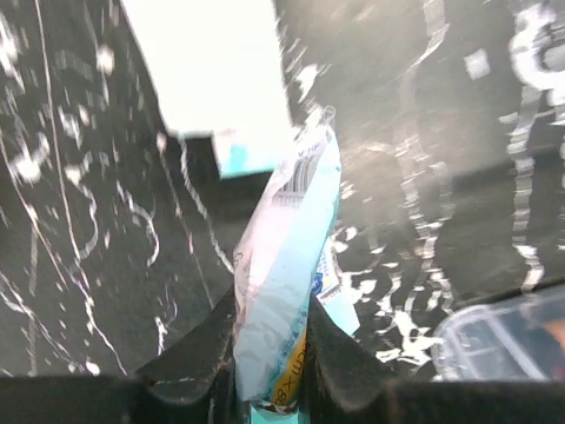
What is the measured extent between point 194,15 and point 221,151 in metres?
0.051

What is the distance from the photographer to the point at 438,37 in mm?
177

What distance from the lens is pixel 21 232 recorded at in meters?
0.200

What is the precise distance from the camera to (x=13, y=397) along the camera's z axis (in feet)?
0.121

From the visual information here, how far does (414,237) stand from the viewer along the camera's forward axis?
21.3 cm

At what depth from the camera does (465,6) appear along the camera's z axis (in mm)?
173

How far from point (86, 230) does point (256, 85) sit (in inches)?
3.82

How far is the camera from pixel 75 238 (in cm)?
20.3

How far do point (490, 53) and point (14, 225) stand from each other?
209 mm

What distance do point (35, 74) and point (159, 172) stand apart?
5.8cm

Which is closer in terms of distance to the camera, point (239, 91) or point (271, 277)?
point (271, 277)

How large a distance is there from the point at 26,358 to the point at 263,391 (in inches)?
7.16

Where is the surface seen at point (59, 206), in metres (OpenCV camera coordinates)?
(-0.095, -0.002, 0.196)

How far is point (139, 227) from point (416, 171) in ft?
0.403

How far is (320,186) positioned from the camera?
119 millimetres

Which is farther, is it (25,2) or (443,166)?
(443,166)

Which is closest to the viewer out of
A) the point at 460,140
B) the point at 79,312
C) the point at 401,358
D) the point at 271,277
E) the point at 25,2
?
the point at 401,358

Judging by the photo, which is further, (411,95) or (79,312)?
(79,312)

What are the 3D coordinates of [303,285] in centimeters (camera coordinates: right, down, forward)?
(0.5, 1.8, 11.0)

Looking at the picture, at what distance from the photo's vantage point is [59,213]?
7.76 inches

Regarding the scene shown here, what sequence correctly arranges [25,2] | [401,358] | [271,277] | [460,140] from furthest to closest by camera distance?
[460,140]
[25,2]
[271,277]
[401,358]

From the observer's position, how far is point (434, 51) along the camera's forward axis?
0.589 ft

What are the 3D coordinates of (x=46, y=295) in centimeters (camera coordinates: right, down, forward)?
(-11.1, 3.9, 21.4)
